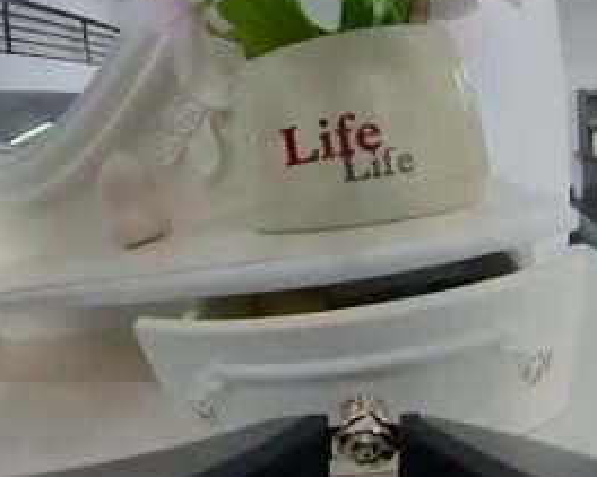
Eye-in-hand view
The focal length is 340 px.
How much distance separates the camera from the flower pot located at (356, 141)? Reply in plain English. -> 12.3 cm.
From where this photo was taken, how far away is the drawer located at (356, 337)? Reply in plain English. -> The drawer located at (356, 337) sits about 10.9 cm away.
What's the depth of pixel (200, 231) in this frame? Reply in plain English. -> About 20.6 cm.
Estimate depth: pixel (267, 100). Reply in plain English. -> Roughly 13.5 cm from the viewpoint.
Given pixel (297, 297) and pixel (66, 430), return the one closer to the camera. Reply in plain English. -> Pixel (297, 297) is in front.
